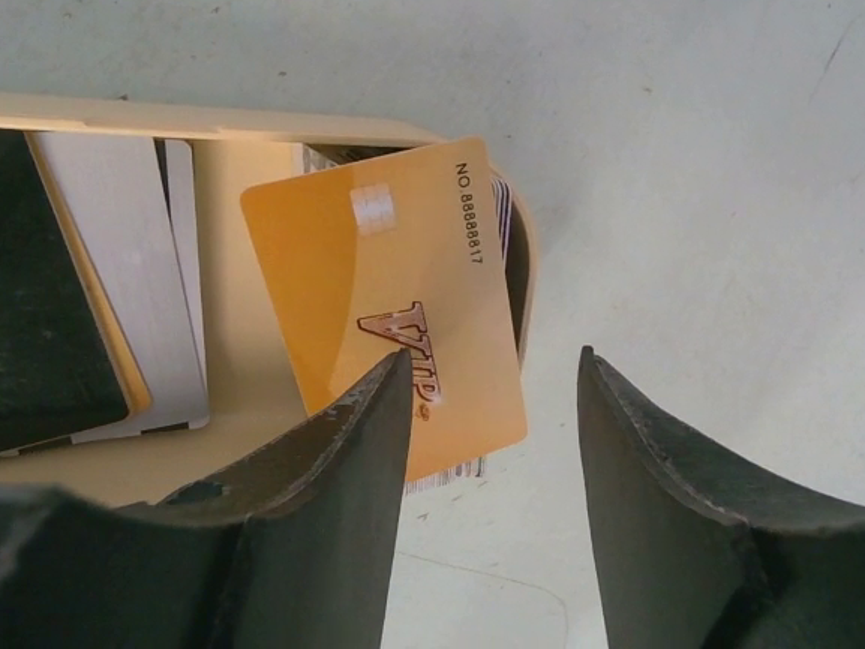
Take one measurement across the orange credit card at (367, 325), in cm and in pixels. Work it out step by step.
Real size ≈ 5.1 cm
Edges: (287, 345), (505, 291)
Apparent size = √((505 - 287)² + (345 - 291)²) = 225 px
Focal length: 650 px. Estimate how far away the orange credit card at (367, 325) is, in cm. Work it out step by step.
Distance = focal length · real size / apparent size = 650 · 5.1 / 225 = 14.7 cm
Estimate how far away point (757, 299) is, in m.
0.284
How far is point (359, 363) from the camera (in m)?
0.149
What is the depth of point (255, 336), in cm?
19.5
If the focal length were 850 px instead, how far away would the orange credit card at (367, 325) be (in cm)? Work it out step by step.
Distance = focal length · real size / apparent size = 850 · 5.1 / 225 = 19.3 cm
